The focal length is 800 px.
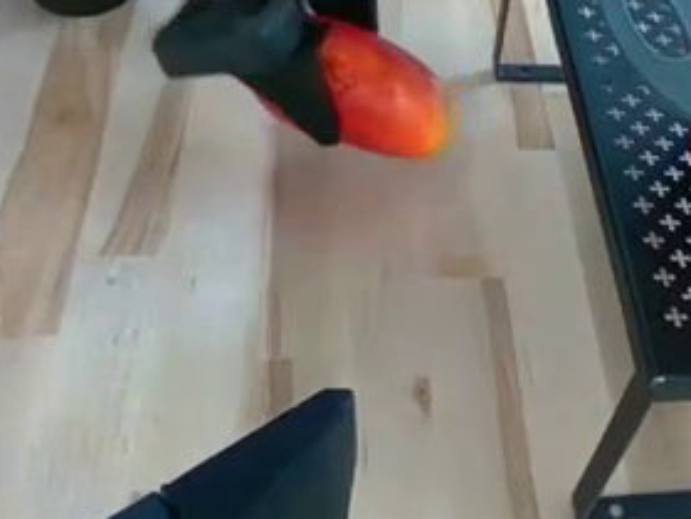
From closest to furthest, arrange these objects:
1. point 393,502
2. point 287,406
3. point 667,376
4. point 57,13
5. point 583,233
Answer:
point 667,376 < point 393,502 < point 287,406 < point 583,233 < point 57,13

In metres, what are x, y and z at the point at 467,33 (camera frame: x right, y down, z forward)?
(0.085, -0.154, 0.549)

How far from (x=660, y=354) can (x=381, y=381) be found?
173 mm

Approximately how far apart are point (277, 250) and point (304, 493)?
35.4 centimetres

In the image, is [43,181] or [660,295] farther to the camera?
[43,181]

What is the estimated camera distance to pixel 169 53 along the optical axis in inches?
13.54

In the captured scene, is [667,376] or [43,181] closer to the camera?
[667,376]

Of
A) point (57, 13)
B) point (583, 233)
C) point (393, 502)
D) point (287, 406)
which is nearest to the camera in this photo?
point (393, 502)

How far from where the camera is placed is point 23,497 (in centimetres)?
35.8

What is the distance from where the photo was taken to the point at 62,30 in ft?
1.804

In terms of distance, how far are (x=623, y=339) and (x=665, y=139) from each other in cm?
13.5

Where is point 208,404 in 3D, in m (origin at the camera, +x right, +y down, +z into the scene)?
(-0.061, 0.067, 0.383)

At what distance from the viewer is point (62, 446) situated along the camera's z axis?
37.2 cm

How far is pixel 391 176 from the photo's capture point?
1.538 feet

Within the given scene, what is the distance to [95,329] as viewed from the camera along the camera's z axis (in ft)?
1.344

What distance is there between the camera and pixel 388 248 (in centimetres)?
43.7

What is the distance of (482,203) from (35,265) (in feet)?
0.768

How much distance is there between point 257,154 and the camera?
481mm

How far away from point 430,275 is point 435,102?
8.9cm

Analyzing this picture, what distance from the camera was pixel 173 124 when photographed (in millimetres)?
497

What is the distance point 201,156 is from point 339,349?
0.496 ft

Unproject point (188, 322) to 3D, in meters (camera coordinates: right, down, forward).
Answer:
(-0.074, 0.031, 0.410)

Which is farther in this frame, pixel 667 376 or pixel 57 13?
pixel 57 13
